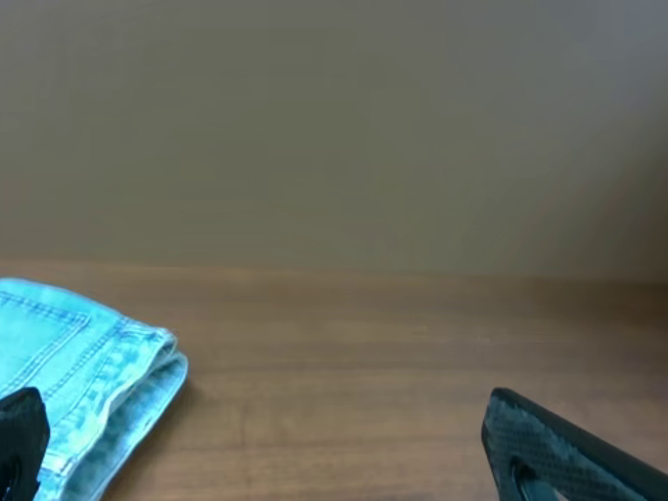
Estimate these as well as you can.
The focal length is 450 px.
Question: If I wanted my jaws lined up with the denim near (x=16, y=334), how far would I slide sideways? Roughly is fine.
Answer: left 23 cm

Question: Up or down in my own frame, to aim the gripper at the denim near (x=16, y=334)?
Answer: down

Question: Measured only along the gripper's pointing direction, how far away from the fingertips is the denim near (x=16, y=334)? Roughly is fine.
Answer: 26 cm

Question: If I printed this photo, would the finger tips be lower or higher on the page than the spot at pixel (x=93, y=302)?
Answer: lower

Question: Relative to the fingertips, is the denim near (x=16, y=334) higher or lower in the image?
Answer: higher

